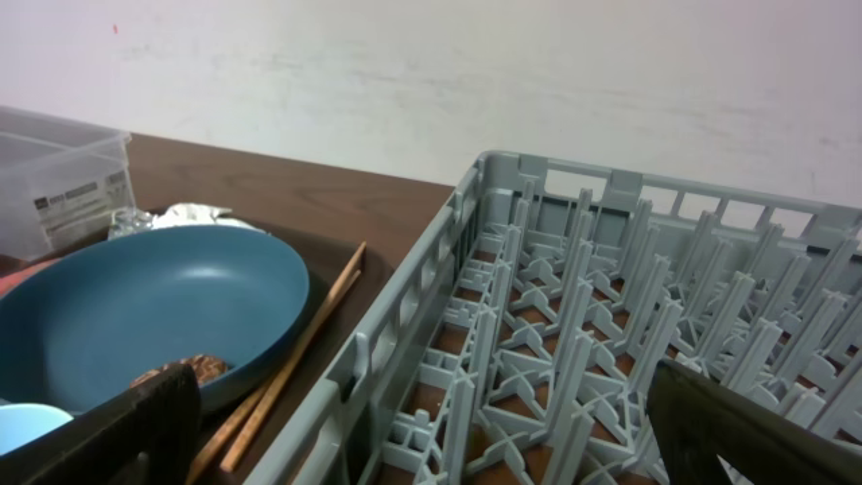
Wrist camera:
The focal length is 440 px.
Taken left-right from the claw, the blue plate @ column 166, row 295 is located 0.222 m left.
Distance from the claw tips to the light-blue cup is estimated at 0.190 m.
The forward offset of the blue plate from the gripper's fingertips along the tool axis is 0.241 m.
